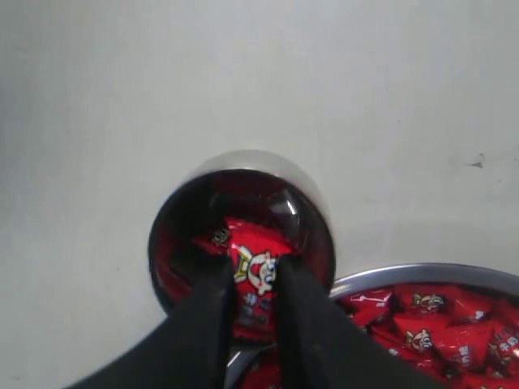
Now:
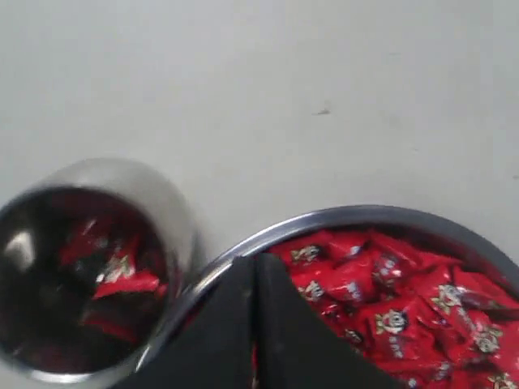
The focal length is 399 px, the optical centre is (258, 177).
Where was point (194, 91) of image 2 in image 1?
[359, 111]
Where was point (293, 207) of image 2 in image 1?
[419, 250]
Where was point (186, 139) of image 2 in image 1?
[337, 154]
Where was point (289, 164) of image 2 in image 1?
[429, 206]
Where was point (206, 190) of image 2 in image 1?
[340, 208]
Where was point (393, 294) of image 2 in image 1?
[503, 373]
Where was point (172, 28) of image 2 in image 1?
[359, 48]
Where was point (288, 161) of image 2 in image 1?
[429, 204]
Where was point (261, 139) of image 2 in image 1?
[409, 175]
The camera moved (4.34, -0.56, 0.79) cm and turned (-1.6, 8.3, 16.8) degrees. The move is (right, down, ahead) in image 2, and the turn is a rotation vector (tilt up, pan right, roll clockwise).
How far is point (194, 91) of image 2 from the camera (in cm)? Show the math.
Match in image 1: (359, 111)
Lens distortion: small
With the camera's turn undone = (359, 111) rotated by (1.6, -8.3, -16.8) degrees = (276, 84)
Disparity in x = 276 - 194 = 82 px
Pixels from centre = 276 - 258 = 18 px
Depth = (focal length * move right - pixels from centre * move ahead) / disparity = (399 * 4.34 - 18 * 0.79) / 82 = (1731.66 - 14.22) / 82 = 1717.44 / 82 = 20.9 cm
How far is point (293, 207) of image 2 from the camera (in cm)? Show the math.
Match in image 1: (419, 250)
Lens distortion: small
With the camera's turn undone = (419, 250) rotated by (1.6, -8.3, -16.8) degrees = (367, 197)
Disparity in x = 367 - 293 = 74 px
Pixels from centre = 367 - 258 = 109 px
Depth = (focal length * move right - pixels from centre * move ahead) / disparity = (399 * 4.34 - 109 * 0.79) / 74 = (1731.66 - 86.11) / 74 = 1645.55 / 74 = 22.2 cm
